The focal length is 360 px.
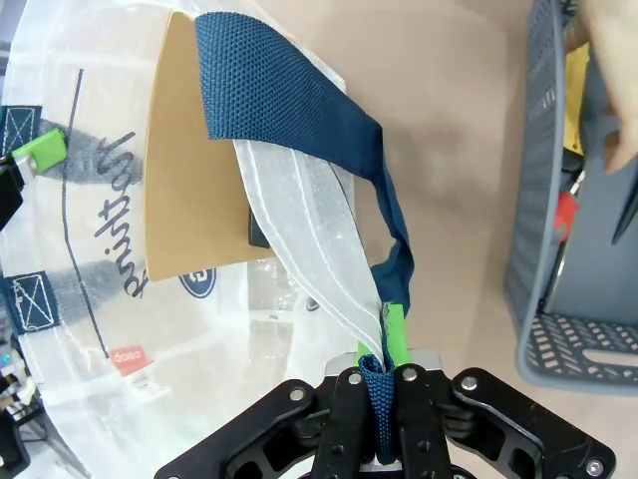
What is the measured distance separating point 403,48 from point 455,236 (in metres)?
0.184

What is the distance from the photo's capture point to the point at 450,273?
1.015 ft

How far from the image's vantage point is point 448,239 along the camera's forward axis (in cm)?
30.8

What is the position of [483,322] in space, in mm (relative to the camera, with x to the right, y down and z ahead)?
(154, 65, 301)

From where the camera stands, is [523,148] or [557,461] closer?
[557,461]

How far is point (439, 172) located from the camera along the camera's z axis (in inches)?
12.01

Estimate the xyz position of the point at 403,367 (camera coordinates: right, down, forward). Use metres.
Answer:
(0.028, 0.037, 0.109)

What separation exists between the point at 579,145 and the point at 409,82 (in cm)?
16.5

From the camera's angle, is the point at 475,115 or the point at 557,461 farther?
the point at 475,115

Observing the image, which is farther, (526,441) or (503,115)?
(503,115)

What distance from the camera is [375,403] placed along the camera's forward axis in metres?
0.100

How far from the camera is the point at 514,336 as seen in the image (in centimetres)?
29.1

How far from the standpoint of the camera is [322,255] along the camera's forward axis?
0.115m

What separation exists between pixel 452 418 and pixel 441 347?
238 millimetres

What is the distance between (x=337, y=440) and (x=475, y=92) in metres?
0.311

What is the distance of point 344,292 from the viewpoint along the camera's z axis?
11.9 centimetres

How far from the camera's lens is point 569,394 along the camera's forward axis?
272 millimetres

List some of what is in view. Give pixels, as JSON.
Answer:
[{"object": "brown card", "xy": [194, 179]}, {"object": "basket", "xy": [542, 199]}]
